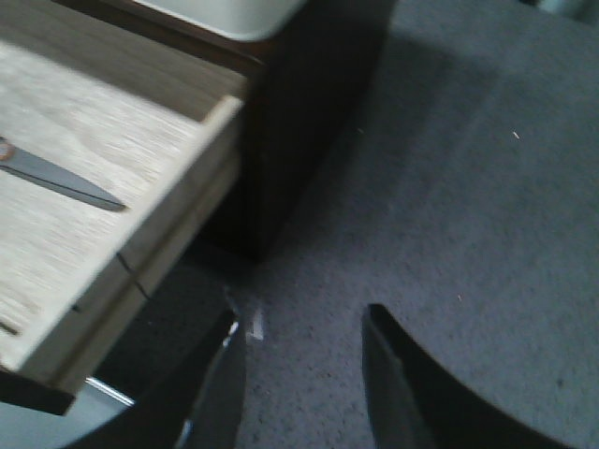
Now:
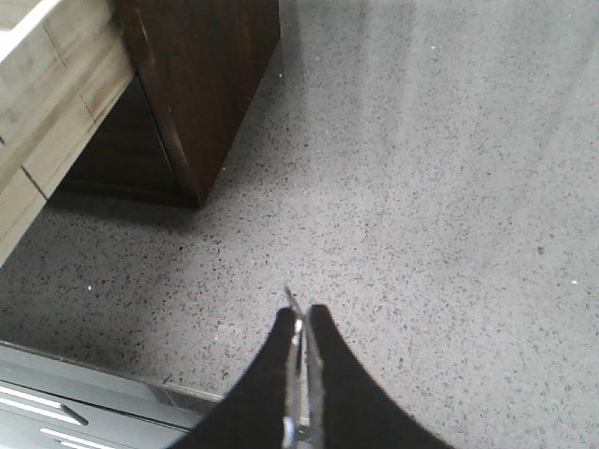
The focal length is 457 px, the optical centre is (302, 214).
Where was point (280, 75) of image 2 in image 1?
[361, 130]
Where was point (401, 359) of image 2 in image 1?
out of view
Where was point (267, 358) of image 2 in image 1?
on the gripper
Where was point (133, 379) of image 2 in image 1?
hidden
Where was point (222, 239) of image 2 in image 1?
[273, 304]
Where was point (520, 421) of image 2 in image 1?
out of view
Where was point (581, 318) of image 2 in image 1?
out of view
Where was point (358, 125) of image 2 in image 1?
[423, 210]
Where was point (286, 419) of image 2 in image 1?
on the gripper
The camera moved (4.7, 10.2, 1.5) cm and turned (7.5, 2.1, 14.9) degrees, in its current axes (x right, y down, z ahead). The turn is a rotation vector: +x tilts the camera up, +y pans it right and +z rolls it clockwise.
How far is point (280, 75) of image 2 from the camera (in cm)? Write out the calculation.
Same point in image 1: (361, 130)
Lens distortion: small
With the camera's turn undone = (361, 130) rotated by (-7.5, -2.1, -14.9) degrees = (328, 180)
Parallax in y = 180 - 75 = 105 px
Pixels from centre = 180 - 214 = -34 px
Depth = (focal length * move down - pixels from centre * move ahead) / parallax = (457 * 10.2 - (-34) * 1.5) / 105 = (4661.4 - (-51)) / 105 = 4712.4 / 105 = 44.9 cm
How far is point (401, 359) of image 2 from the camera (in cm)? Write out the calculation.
Same point in image 1: out of view, so can't triangulate
Depth by eye ≈ 26.7 cm
